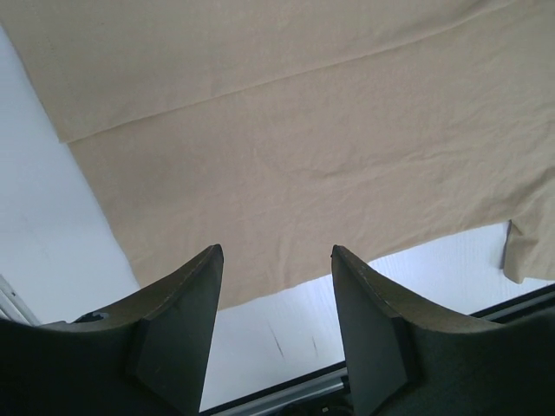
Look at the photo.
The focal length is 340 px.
1. Which is the more distant of the surface at (20,137) and the surface at (281,299)?
surface at (281,299)
2. Taking 20 inches as the threshold, is the surface at (231,16) beyond it from the camera? (yes/no)
no
3. Give me the depth of the tan cloth near (303,131). Answer in inches. Number only.
11.6
4. Could you estimate how much farther the surface at (525,255) is from the camera than the surface at (270,46) (inches)? Number only.
4.8
5. Tell me the distance from the camera to the surface at (166,259). Answer in inches. Number only.
12.7
6. What's the distance from my viewpoint to the surface at (514,87) (inches)? Number only.
12.3
